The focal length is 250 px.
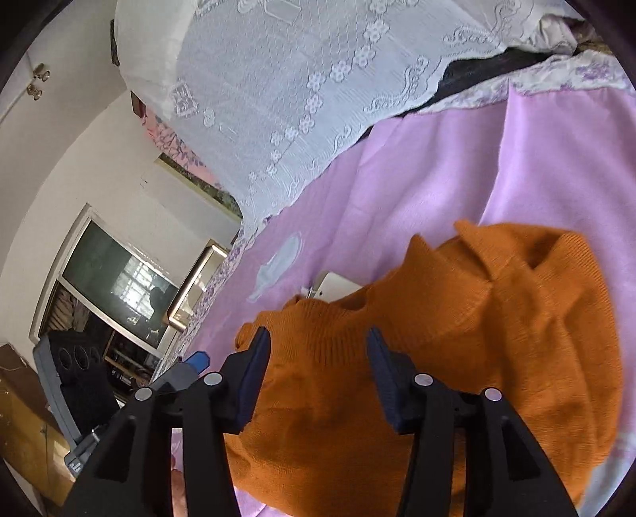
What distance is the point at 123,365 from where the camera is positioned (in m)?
1.511

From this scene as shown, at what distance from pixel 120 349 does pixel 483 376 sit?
2.377 meters

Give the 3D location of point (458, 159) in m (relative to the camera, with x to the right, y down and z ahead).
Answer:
(0.140, -0.114, 0.201)

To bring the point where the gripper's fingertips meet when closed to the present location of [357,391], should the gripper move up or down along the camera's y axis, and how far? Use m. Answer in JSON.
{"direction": "down", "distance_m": 0.027}

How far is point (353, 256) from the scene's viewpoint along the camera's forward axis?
241mm

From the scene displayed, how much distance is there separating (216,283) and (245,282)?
0.410 m

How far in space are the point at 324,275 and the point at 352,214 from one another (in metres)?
0.090

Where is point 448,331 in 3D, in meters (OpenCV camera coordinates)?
(0.065, 0.031, 0.109)

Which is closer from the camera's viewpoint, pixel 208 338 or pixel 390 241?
pixel 390 241

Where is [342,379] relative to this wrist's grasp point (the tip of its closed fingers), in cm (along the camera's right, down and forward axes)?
(1.2, 2.5, 0.0)

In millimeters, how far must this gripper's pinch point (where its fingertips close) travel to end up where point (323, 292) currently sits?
96

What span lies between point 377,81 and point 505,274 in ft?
1.388

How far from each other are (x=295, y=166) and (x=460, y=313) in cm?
60.1

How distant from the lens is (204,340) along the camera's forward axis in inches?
21.08

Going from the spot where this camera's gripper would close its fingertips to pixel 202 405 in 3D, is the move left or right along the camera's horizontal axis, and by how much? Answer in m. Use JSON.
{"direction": "left", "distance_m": 0.037}

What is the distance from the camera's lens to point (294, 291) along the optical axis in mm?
321

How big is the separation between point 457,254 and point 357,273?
10.1 centimetres

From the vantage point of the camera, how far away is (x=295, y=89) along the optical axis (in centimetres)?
42.7

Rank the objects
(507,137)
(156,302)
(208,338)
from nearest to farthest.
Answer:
1. (507,137)
2. (208,338)
3. (156,302)

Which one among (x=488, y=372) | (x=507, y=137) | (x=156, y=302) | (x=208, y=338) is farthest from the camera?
(x=156, y=302)

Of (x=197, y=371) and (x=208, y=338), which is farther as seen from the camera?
(x=208, y=338)

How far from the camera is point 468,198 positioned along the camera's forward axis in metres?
0.176

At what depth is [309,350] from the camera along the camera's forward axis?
15.6cm

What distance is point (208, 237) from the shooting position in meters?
1.540

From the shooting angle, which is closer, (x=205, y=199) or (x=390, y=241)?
(x=390, y=241)

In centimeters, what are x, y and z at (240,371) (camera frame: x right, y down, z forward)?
(-3.0, 3.7, 8.3)

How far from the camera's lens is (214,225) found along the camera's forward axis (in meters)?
1.547
